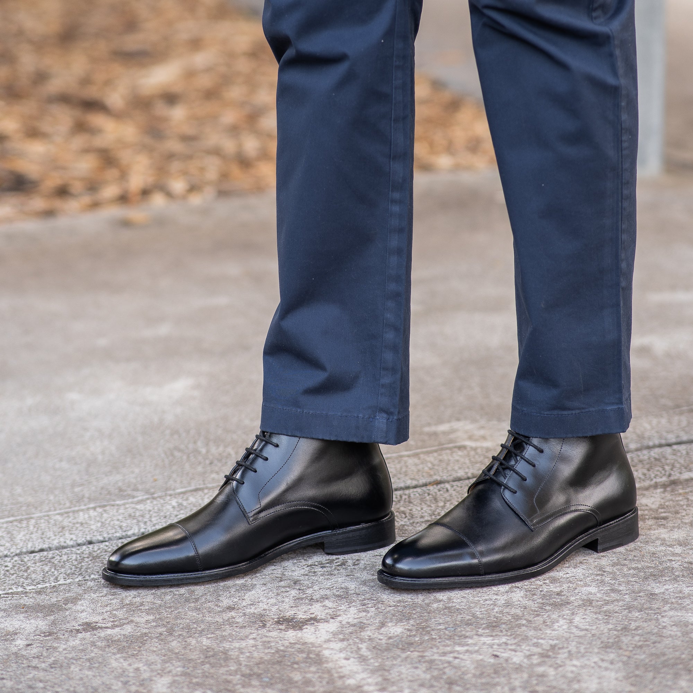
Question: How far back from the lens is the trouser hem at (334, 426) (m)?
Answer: The depth is 1.428m.

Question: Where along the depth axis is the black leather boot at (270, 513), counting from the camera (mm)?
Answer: That's 1429mm.

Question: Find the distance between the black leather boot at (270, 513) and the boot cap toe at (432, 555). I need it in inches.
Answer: Somewhere around 6.8in.

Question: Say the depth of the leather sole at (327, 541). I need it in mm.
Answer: 1466mm.

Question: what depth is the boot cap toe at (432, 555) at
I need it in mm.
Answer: It's about 1368mm away.

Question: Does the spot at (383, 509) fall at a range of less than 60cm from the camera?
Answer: No

